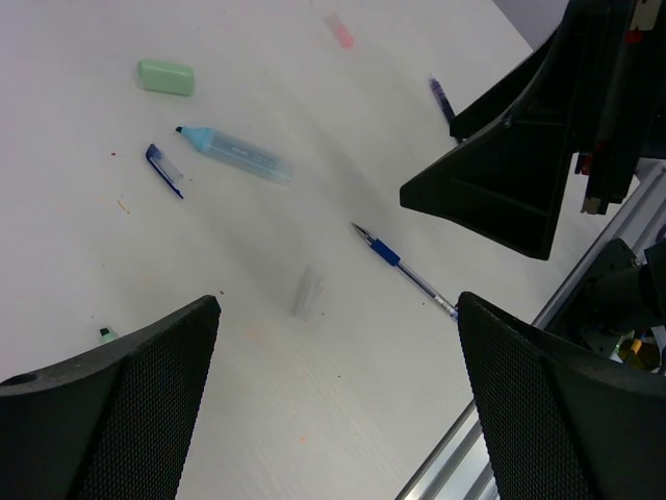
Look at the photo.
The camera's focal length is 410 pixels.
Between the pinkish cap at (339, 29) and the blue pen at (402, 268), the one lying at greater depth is the pinkish cap.
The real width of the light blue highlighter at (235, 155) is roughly 0.023 metres.
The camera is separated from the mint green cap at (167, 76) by 0.335 metres.
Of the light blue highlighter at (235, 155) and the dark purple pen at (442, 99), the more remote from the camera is the dark purple pen.
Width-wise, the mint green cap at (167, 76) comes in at 0.026 metres.
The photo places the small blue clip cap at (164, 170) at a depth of 0.325 metres.
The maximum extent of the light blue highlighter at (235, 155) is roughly 0.101 metres.
